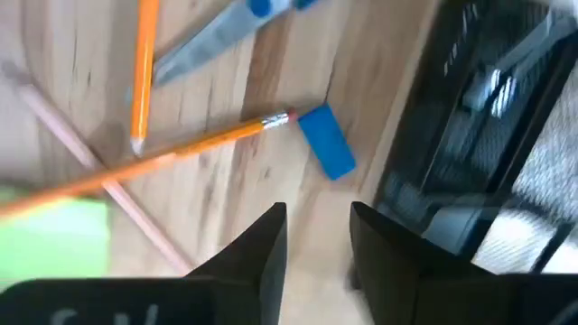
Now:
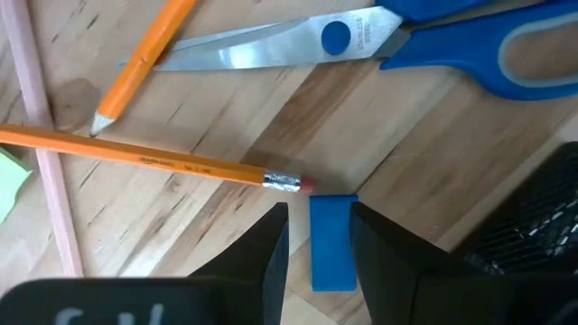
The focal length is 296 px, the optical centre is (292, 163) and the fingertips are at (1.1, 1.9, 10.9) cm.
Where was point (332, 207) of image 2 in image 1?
[316, 119]
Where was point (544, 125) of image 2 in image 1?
out of view
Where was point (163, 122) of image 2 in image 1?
[175, 122]
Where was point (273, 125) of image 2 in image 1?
[248, 86]
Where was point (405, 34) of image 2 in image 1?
out of view
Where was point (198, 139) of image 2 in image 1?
[204, 121]
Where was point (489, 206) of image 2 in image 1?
[415, 64]
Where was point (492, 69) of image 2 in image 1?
out of view
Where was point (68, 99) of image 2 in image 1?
[100, 142]
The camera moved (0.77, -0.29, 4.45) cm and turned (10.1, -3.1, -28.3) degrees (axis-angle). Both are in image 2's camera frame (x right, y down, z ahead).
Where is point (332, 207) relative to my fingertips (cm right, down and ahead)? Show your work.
In image 1: (316, 119)
Lens distortion: small
With the camera's turn undone = (316, 119) rotated by (-10.1, 3.1, 28.3) degrees = (337, 190)
Parallax in y = 190 − 207 = -17 px
Pixels from centre = 190 − 163 = 27 px
Depth = (focal length × move down − pixels from centre × move ahead) / parallax = (296 × (-0.29) − 27 × 4.45) / (-17) = (-85.84 − 120.15) / (-17) = -205.99 / (-17) = 12.1 cm
Right of the camera = (x − centre x) × depth / focal length = (332 − 292) × 12.1 / 296 = 1.6 cm
Down from the camera = (y − centre y) × depth / focal length = (207 − 163) × 12.1 / 296 = 1.8 cm
From the fingertips = (right, down, depth) − fingertips = (1.6, 1.8, 12.1) − (1.1, 1.9, 10.9) = (0.5, -0.1, 1.2) cm
Would closing now pinch that exact spot? maybe
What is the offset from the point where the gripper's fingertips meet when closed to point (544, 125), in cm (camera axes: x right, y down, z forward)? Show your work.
In image 1: out of view, so can't triangulate
Depth ≈ 11.0 cm
Right of the camera = (x − centre x) × depth / focal length = (544 − 292) × 11.0 / 296 = 9.4 cm
Down from the camera = (y − centre y) × depth / focal length = (125 − 163) × 11.0 / 296 = -1.4 cm
From the fingertips = (right, down, depth) − fingertips = (9.4, -1.4, 11.0) − (1.1, 1.9, 10.9) = (8.3, -3.3, 0.1) cm
Would closing now pinch that exact spot? no
